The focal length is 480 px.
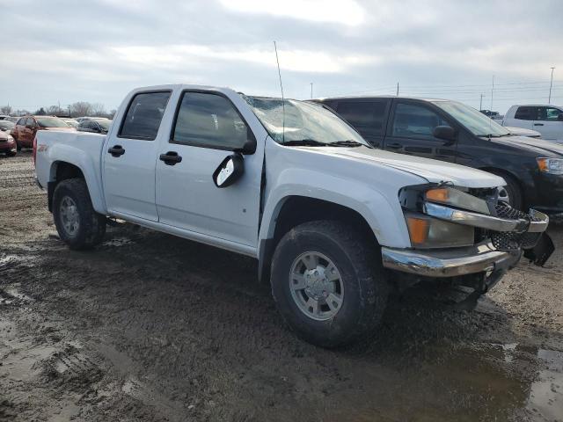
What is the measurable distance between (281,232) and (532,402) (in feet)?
6.62

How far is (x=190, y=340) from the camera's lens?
3.51 metres

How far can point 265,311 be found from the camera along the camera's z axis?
4090 millimetres

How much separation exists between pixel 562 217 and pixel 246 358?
5.19m

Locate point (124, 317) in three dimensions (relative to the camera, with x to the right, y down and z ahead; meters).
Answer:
(-1.27, 0.86, 3.89)

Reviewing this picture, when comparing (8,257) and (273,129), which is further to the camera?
(8,257)

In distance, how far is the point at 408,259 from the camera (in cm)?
292

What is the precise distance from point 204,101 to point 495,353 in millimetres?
3183

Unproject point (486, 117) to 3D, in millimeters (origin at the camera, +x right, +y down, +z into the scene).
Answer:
(3350, -1528, 7859)

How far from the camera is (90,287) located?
4586 millimetres

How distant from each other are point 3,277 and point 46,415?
274cm

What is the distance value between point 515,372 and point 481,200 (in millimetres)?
1158

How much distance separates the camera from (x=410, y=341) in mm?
3607

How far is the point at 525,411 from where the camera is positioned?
9.05 feet

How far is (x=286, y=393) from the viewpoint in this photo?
2.88 metres

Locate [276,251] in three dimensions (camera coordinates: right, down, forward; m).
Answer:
(-0.04, 0.30, 3.55)

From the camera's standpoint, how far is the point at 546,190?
251 inches

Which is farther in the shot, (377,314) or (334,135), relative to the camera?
(334,135)

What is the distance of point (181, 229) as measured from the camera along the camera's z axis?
448 cm

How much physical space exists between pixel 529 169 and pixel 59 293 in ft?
19.2

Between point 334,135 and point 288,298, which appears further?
point 334,135

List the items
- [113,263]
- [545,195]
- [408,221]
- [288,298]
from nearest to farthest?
[408,221]
[288,298]
[113,263]
[545,195]

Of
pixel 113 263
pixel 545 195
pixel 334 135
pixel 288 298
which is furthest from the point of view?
pixel 545 195
